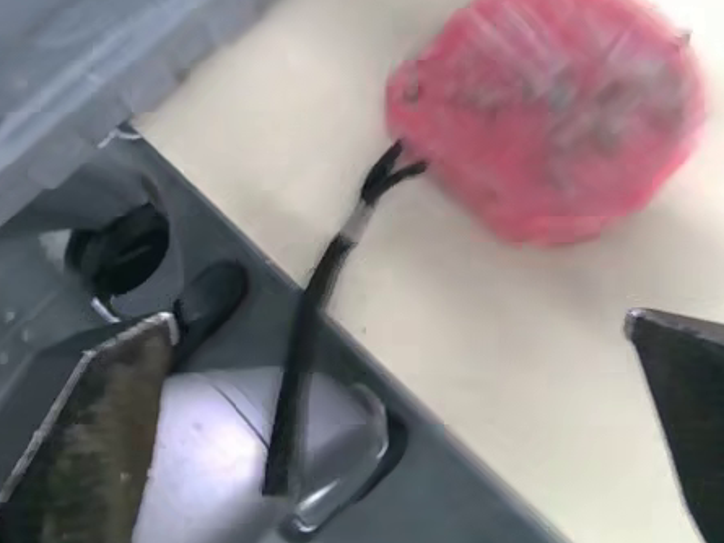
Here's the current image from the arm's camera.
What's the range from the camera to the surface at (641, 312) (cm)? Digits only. 10.1
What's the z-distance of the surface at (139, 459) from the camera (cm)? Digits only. 8.0
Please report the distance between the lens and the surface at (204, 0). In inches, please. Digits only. 5.9
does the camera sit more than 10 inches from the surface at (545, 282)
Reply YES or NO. NO
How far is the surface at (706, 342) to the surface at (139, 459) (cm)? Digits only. 7.3
